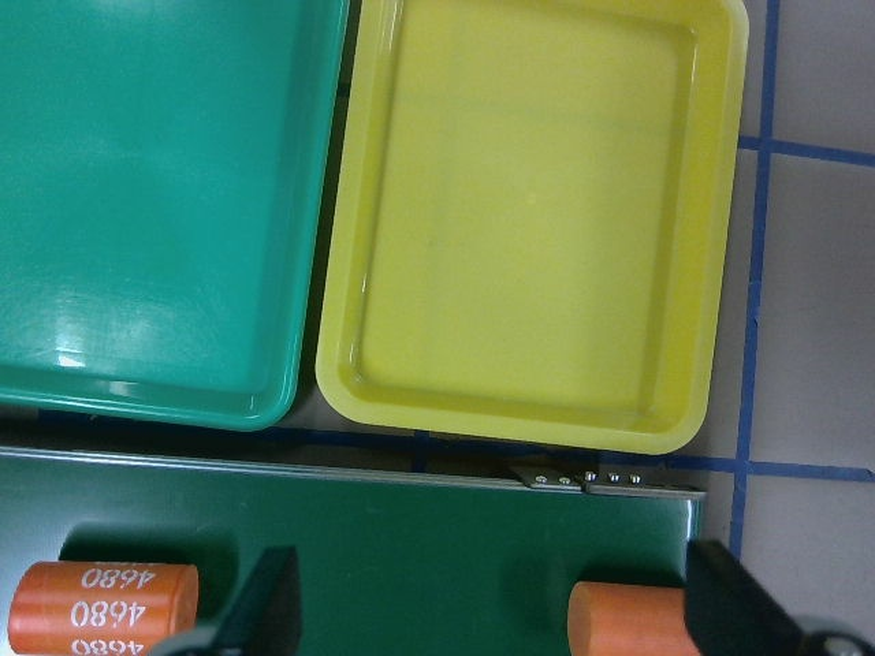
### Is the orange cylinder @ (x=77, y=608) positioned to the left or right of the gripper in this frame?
Left.

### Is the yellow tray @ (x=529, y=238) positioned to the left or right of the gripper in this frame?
Right.

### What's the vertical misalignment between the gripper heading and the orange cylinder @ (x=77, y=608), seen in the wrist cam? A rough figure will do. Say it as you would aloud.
Down by one hundred seven millimetres.

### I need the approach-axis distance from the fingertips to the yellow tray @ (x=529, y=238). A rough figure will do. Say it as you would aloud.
Two hundred ninety-eight millimetres.

